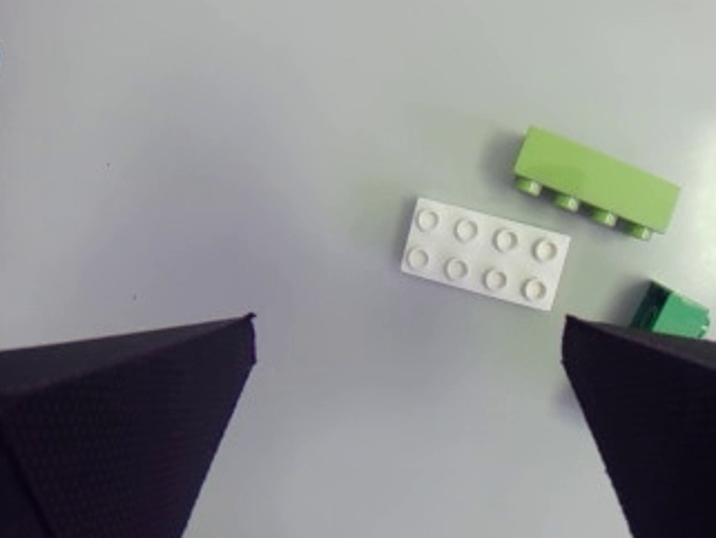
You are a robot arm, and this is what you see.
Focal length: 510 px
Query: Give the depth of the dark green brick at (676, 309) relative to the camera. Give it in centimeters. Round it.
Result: 16 cm
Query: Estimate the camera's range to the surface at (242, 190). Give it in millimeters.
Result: 247 mm
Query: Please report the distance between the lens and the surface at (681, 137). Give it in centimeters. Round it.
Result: 18 cm
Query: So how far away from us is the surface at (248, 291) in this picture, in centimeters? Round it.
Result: 25 cm
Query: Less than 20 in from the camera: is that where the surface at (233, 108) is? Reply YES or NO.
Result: YES
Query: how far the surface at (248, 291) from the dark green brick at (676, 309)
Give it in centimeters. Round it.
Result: 19 cm
